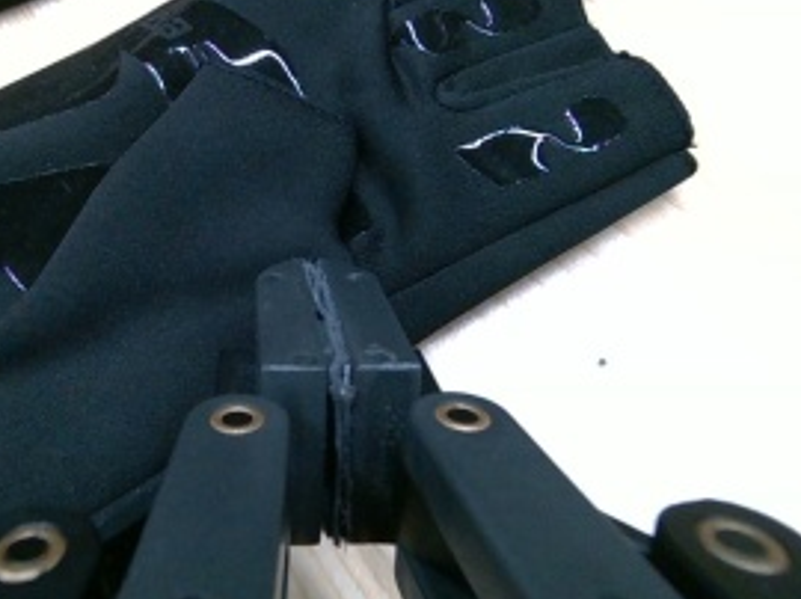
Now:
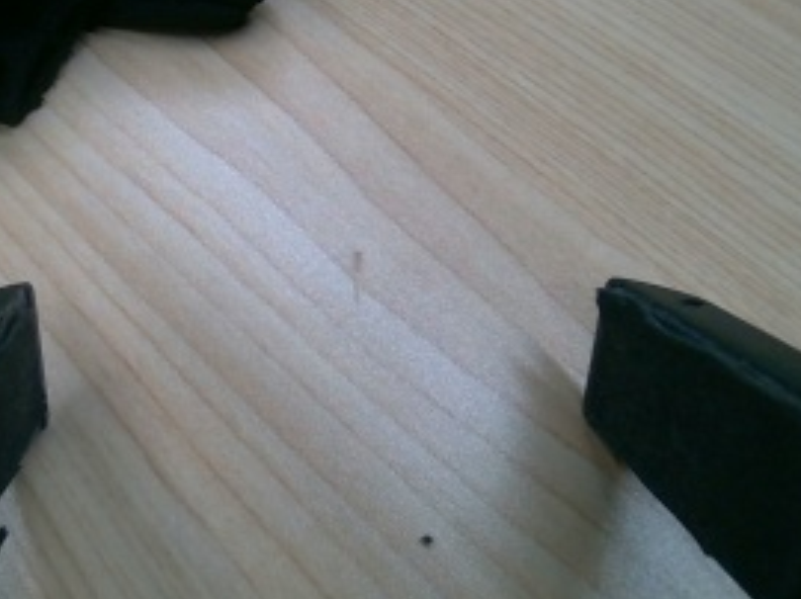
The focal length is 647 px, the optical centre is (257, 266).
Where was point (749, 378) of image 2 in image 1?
on the gripper
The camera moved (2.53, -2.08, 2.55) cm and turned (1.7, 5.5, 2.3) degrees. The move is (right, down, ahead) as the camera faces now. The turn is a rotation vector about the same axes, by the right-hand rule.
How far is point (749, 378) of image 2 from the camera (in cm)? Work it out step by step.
Same point in image 1: it moves with the camera, so can't triangulate
Estimated depth ≈ 6.2 cm
